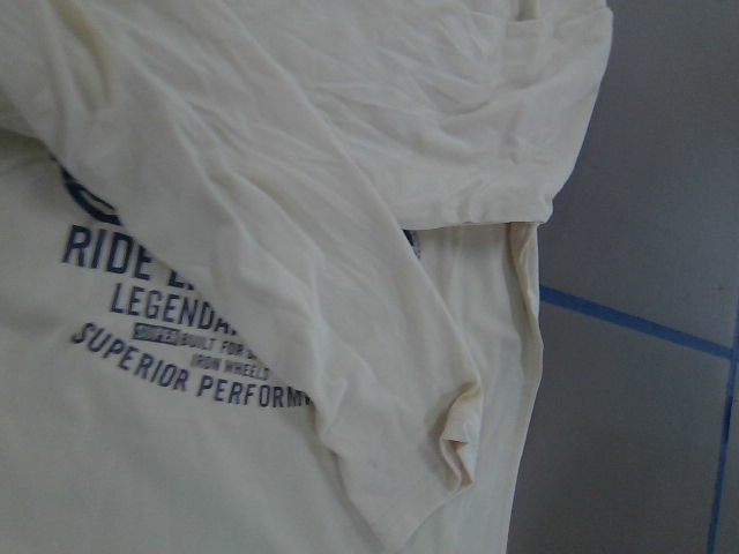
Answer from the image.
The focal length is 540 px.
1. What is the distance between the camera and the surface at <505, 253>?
In camera coordinates, the surface at <505, 253> has a depth of 32.5 cm.
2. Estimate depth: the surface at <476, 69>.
From the viewpoint of this photo, the surface at <476, 69> is 31.3 cm away.
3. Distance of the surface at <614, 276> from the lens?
The estimated depth of the surface at <614, 276> from the camera is 37.1 cm.
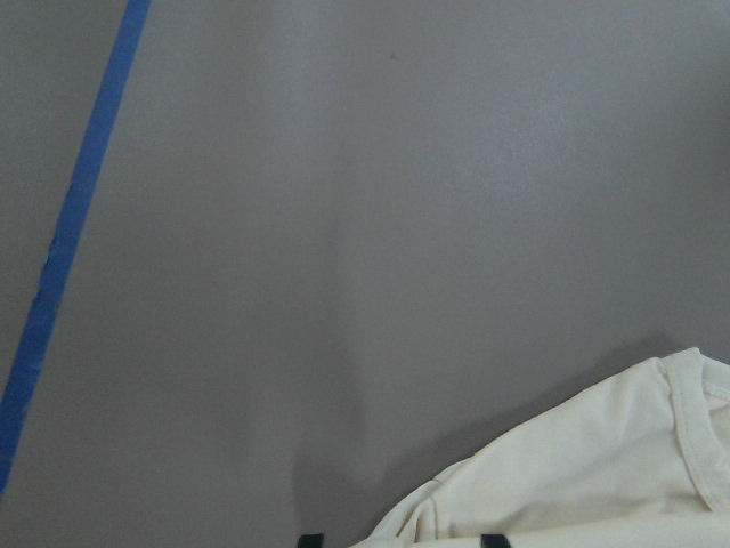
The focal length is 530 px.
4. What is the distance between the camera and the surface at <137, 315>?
In camera coordinates, the surface at <137, 315> has a depth of 20.9 cm.
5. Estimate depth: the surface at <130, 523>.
From the viewpoint of this photo, the surface at <130, 523> is 19.1 cm away.
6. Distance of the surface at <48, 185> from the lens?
The estimated depth of the surface at <48, 185> from the camera is 21.5 cm.
